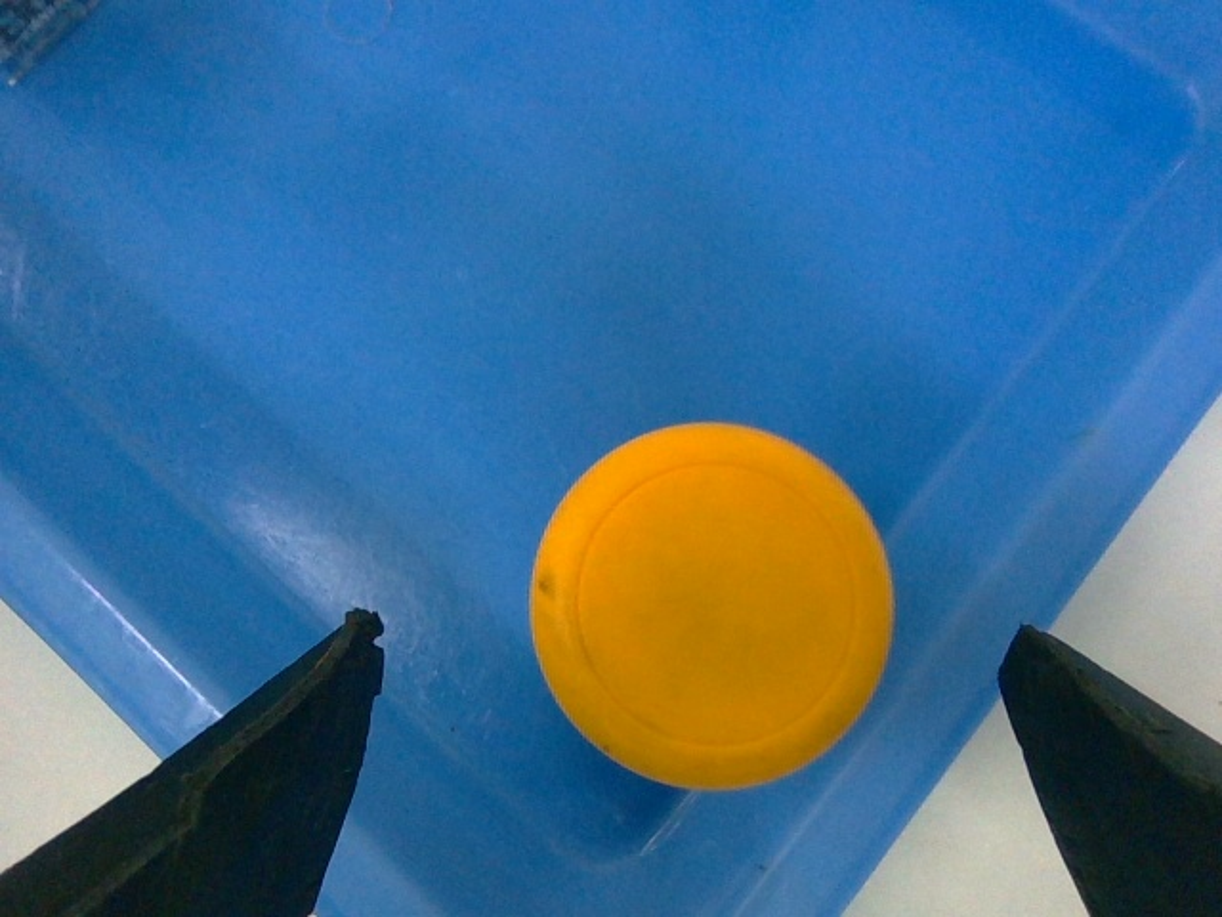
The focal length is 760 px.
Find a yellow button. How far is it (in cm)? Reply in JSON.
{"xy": [711, 593], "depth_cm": 8.0}
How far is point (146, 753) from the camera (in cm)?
15.6
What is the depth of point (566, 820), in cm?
14.7
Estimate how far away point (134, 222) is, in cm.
17.6
